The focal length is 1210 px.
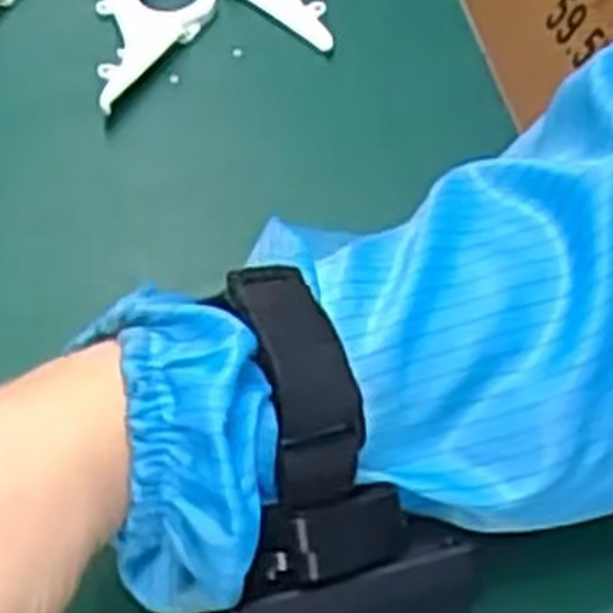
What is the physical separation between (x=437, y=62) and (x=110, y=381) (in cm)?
27.5

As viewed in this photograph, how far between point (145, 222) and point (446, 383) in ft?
0.534

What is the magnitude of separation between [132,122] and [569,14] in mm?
428

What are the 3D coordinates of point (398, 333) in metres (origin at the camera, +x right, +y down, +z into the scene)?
(0.023, 0.007, 0.312)

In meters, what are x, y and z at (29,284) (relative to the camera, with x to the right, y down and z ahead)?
(-0.097, -0.007, 0.418)

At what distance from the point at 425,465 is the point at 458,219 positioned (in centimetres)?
6.8

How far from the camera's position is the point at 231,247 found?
0.441 m

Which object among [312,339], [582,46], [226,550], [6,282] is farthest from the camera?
[582,46]

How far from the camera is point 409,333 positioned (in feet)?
1.027

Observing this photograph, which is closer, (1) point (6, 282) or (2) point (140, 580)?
(2) point (140, 580)

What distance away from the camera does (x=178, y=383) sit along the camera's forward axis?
0.911ft

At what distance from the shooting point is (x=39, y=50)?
0.493 m

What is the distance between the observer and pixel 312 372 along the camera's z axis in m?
0.297

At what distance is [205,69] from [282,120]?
3.8 centimetres

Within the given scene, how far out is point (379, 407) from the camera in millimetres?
313

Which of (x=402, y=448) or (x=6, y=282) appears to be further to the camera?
(x=6, y=282)

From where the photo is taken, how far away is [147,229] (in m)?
0.440

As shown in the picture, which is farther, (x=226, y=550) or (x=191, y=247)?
(x=191, y=247)

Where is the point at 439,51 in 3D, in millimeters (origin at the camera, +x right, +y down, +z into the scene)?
(56, -107, 510)

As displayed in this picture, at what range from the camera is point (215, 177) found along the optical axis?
460mm

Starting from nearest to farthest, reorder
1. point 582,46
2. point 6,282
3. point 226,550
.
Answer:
point 226,550 < point 6,282 < point 582,46

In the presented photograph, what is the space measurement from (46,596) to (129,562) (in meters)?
0.046

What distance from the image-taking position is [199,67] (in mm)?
486
